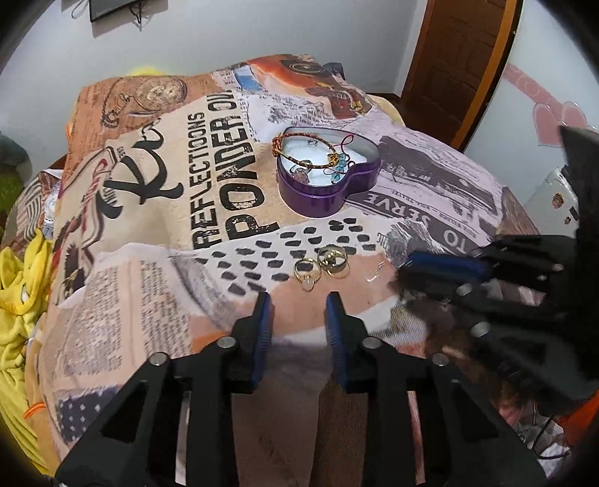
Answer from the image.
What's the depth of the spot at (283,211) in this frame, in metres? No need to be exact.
0.20 m
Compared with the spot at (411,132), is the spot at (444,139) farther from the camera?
Yes
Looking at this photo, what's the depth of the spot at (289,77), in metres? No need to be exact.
0.50 m
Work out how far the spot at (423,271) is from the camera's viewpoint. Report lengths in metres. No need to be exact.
0.13 m
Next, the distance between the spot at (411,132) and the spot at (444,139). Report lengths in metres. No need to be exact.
1.76 m
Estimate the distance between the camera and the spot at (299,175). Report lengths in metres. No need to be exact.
0.18 m
